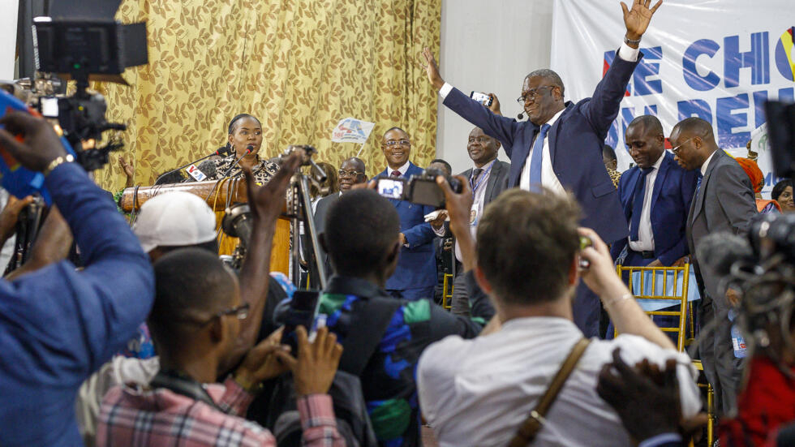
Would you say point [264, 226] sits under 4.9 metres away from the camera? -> yep
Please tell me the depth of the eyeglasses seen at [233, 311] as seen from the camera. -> 2.79 metres
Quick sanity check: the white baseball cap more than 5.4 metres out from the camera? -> nope
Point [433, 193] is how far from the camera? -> 3.26 metres
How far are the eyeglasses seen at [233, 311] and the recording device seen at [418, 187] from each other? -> 0.71 metres
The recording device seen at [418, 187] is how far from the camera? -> 3.25 metres
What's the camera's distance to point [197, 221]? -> 3.28 metres
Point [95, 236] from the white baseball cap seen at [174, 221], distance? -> 0.65 metres
